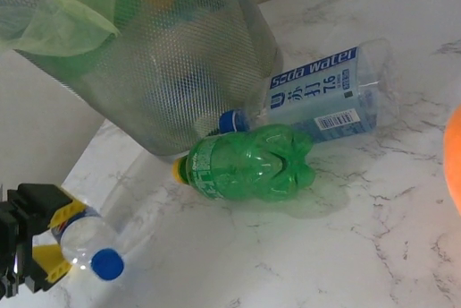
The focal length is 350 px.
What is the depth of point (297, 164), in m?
0.27
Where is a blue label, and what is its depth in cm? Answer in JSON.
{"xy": [88, 212], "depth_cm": 39.5}
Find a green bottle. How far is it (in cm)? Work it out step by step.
Location: (261, 164)
Opposite edges: (240, 133), (246, 198)
Size in pixels = √((246 − 240)² + (198 − 133)²) = 65 px
Physical size ≈ 5.3 cm
Distance from the camera = focal length × physical size / size in pixels = 350 × 5.3 / 65 = 28.5 cm
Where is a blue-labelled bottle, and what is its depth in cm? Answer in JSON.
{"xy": [340, 96], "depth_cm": 25.9}
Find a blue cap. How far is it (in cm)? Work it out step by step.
Location: (108, 264)
Opposite edges: (96, 253), (118, 275)
Size in pixels = √((118 − 96)² + (275 − 253)²) = 31 px
Physical size ≈ 3.2 cm
Distance from the camera = focal length × physical size / size in pixels = 350 × 3.2 / 31 = 36.1 cm
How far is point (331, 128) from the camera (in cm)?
28.6
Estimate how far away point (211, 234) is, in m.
0.34
